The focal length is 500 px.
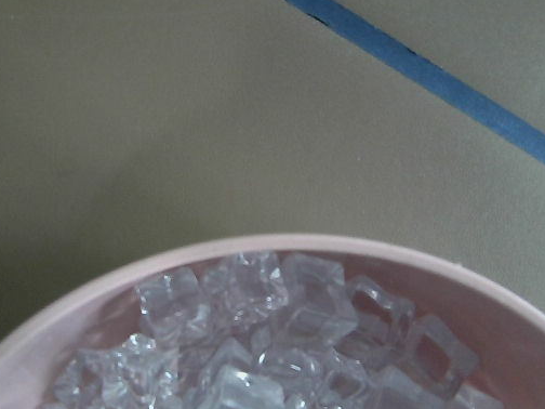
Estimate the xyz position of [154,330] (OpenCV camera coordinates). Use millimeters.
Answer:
(-38, 40, 157)

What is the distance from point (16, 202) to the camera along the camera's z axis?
0.201m

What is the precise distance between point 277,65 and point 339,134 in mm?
38

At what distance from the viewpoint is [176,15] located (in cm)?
20.0

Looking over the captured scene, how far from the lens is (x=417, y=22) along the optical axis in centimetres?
20.8

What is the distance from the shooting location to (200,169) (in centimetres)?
20.6

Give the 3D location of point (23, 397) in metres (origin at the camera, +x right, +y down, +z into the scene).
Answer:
(-0.078, 0.060, 0.151)

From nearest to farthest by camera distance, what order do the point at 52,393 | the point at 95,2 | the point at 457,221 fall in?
the point at 52,393 → the point at 95,2 → the point at 457,221

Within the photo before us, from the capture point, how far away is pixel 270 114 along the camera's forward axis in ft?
0.677

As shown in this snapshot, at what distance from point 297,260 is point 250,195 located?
0.060 m

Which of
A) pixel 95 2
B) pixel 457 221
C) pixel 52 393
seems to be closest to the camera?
pixel 52 393

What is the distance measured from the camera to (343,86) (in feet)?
0.682

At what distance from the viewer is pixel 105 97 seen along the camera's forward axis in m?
0.200

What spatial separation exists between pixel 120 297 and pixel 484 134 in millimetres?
160

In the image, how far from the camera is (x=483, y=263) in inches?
8.66

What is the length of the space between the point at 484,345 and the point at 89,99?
17.1 centimetres

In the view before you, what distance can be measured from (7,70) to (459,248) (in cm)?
20.1

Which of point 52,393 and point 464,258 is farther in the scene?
point 464,258

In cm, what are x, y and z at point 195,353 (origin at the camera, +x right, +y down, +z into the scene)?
(-2.5, 4.8, 16.0)

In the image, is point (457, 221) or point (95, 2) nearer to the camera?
point (95, 2)

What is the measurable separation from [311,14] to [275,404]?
0.486 feet

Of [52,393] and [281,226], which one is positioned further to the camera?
[281,226]

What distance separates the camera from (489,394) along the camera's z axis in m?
0.175
